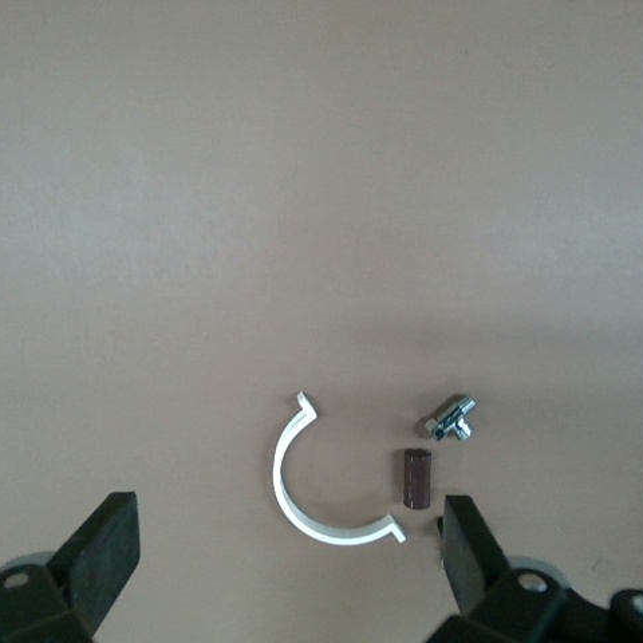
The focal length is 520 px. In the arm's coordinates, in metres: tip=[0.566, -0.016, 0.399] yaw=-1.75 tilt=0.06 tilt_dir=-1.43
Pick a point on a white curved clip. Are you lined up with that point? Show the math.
White curved clip: pixel (386, 525)
Where the gripper would land: (292, 359)
Offset right in the image ≈ 0.099 m
Offset up in the image ≈ -0.188 m
Image right, in the arm's axes = (cos(yaw), sin(yaw)) = (cos(-1.75), sin(-1.75)) = (-0.178, -0.984)
Image up, in the arm's axes = (-sin(yaw), cos(yaw)) = (0.984, -0.178)
Move = offset right * image right + offset up * image up = 0.099 * (-0.178, -0.984) + (-0.188) * (0.984, -0.178) = (-0.203, -0.064) m
Goal = tip + move = (0.566, -0.016) + (-0.203, -0.064) = (0.363, -0.080) m
Distance to move = sqrt((-0.203)^2 + (-0.064)^2) = 0.213 m
Lined up (within 0.02 m)? 0.213 >= 0.02, so no
